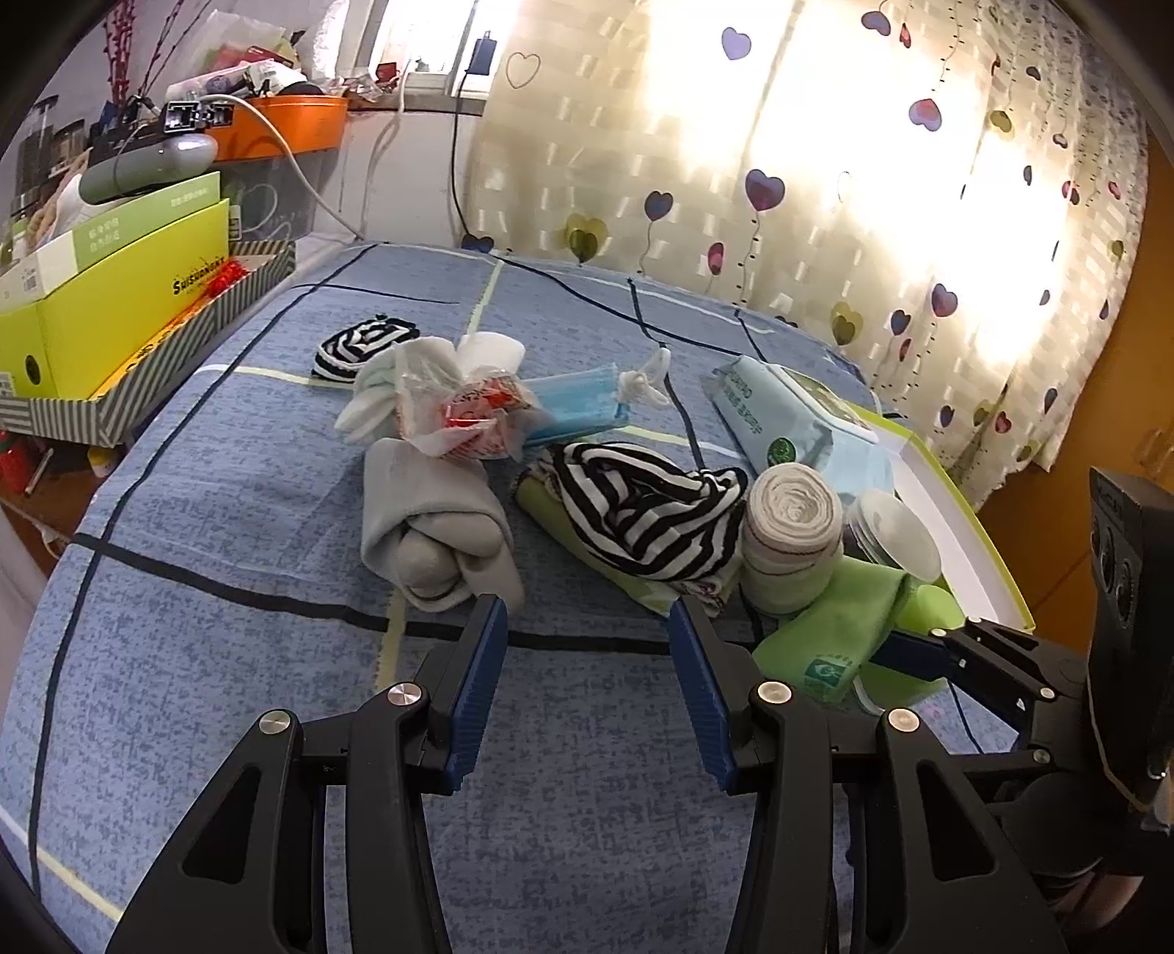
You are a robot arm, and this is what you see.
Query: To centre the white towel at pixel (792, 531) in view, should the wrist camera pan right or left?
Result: Right
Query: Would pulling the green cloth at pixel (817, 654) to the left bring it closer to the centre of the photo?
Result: Yes
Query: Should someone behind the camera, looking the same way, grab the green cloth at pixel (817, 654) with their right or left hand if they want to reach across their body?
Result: Left
